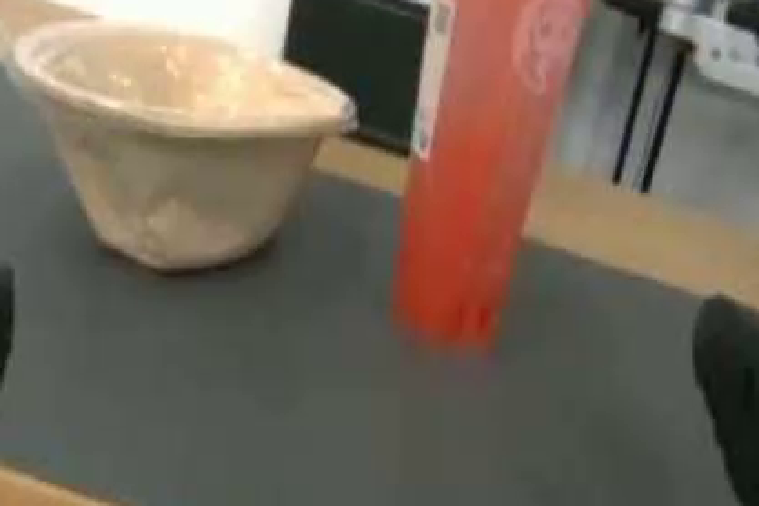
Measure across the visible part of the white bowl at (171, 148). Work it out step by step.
Physical size ≈ 13.2 cm
Endpoints: (30, 96), (295, 194)
Size in pixels = √((295 - 30)² + (194 - 96)²) = 283 px
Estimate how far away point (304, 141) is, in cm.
42.1
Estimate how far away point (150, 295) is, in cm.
40.2
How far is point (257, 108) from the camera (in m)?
0.514
